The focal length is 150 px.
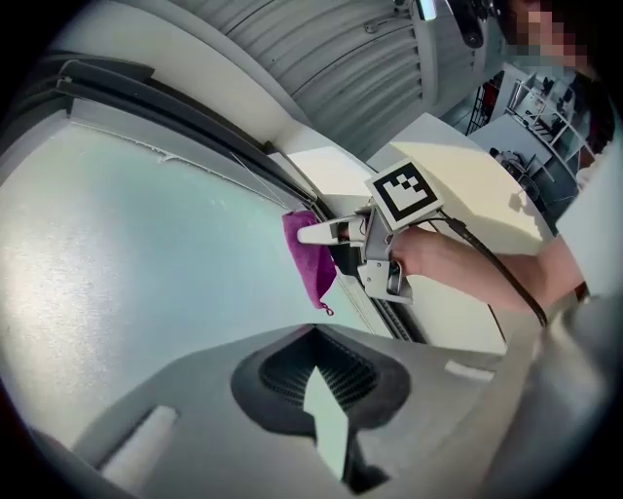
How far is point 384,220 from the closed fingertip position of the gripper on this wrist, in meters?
0.11

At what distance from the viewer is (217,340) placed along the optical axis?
12.7 cm

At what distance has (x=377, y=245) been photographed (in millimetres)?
152

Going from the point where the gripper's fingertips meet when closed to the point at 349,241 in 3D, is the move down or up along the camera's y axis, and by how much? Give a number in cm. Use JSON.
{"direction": "up", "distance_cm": 6.4}

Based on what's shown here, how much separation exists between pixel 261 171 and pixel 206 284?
34.5cm

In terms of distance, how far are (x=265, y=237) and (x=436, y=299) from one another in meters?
0.58

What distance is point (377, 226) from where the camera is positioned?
0.496ft

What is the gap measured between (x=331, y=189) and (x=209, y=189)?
51.9 cm

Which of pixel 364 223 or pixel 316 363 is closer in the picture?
pixel 316 363

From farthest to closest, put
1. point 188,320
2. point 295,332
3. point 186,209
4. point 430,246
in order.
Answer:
1. point 186,209
2. point 430,246
3. point 188,320
4. point 295,332

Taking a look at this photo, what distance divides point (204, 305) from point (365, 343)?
0.557 feet

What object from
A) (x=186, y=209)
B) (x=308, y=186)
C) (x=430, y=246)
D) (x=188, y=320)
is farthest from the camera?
(x=308, y=186)

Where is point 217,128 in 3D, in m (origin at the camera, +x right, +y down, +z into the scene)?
(-0.222, -0.281, 0.242)

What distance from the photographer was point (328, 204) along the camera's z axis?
654 mm

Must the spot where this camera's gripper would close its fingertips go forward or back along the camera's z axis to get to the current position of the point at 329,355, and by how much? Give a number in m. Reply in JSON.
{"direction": "back", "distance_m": 0.026}

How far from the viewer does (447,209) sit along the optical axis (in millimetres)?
407

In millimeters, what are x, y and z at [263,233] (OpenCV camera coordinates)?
(-117, -38, 326)

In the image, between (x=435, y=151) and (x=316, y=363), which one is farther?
(x=435, y=151)

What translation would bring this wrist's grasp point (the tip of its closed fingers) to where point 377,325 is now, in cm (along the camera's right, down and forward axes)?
(18.9, 18.1, 29.5)

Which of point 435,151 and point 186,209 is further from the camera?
point 435,151

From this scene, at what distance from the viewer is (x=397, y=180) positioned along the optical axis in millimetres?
136

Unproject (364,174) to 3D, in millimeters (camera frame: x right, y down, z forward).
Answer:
(219, -324, 574)

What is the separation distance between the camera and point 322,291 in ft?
0.75

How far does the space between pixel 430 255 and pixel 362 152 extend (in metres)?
2.34

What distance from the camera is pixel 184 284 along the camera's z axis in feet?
0.44

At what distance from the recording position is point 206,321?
13.1 centimetres

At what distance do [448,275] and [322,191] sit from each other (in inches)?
24.94
